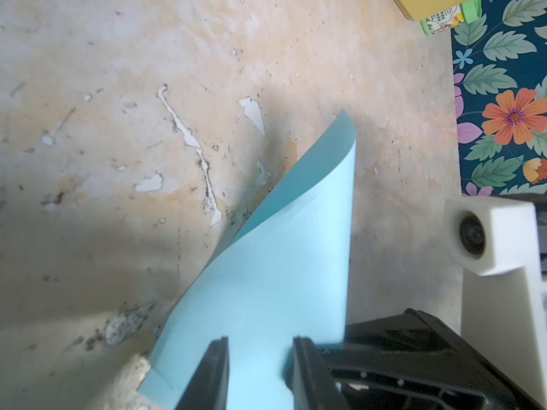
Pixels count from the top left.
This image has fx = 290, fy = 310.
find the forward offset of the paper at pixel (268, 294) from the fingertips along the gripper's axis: Still 2.6 cm.
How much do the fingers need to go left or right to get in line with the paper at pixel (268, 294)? Looks like 0.1 cm to the right.
